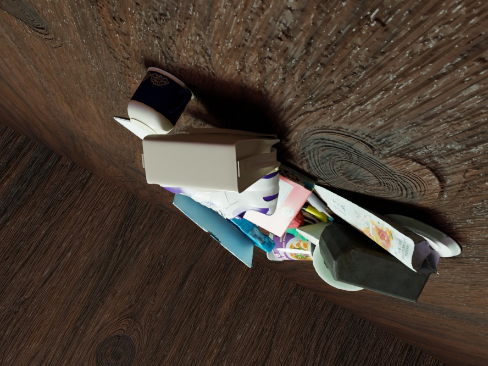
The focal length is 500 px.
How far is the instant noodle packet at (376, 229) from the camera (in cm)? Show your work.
Edges: (316, 185), (435, 272)
Physical size ≈ 27.3 cm
Apparent size = √((435 − 316)² + (272 − 185)²) = 147 px
Depth = focal length × physical size ÷ apparent size = 500 × 27.3 ÷ 147 = 92.9 cm
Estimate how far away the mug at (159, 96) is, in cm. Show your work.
Edges: (173, 75), (144, 125)
Physical size ≈ 9.4 cm
Apparent size = √((173 − 144)² + (125 − 75)²) = 58 px
Depth = focal length × physical size ÷ apparent size = 500 × 9.4 ÷ 58 = 81.0 cm
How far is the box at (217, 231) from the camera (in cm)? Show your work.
Edges: (175, 194), (253, 255)
Physical size ≈ 21.5 cm
Apparent size = √((253 − 175)² + (255 − 194)²) = 99 px
Depth = focal length × physical size ÷ apparent size = 500 × 21.5 ÷ 99 = 108.6 cm
